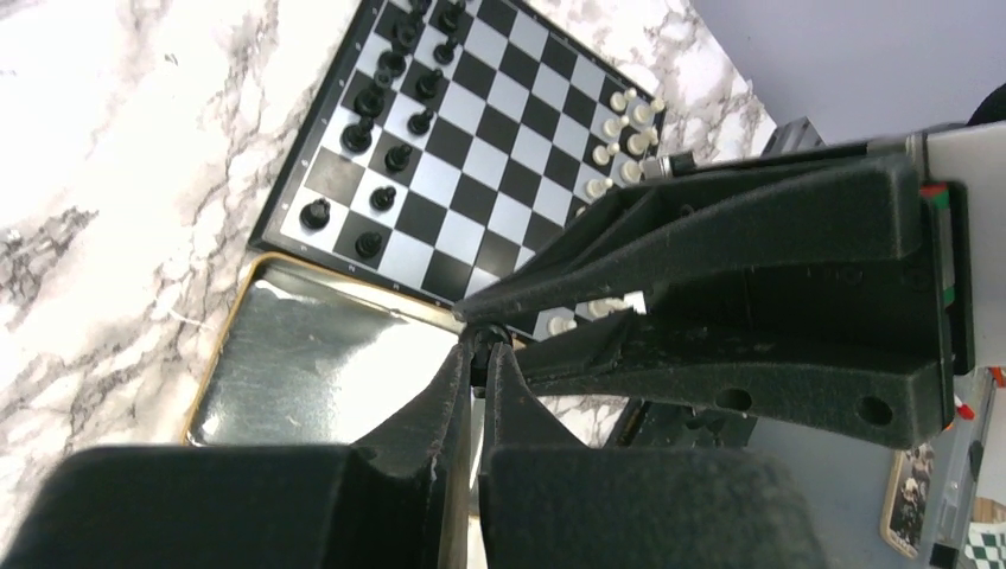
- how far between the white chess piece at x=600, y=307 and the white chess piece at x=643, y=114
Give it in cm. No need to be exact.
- 19 cm
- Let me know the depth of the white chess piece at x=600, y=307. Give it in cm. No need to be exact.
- 42 cm
